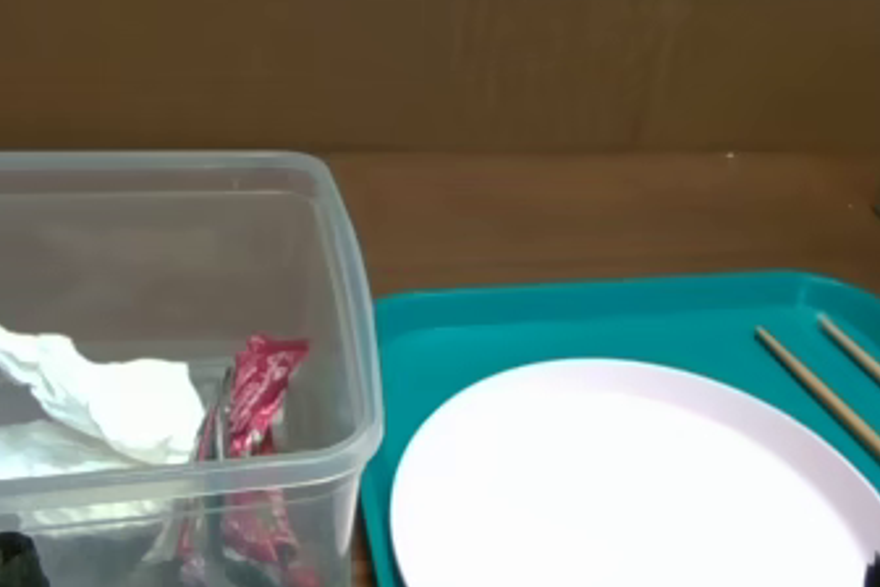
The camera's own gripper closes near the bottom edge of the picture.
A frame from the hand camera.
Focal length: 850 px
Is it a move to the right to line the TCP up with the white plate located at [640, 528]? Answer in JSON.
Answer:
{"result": true}
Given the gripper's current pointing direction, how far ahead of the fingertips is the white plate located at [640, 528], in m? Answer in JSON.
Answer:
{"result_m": 0.175}
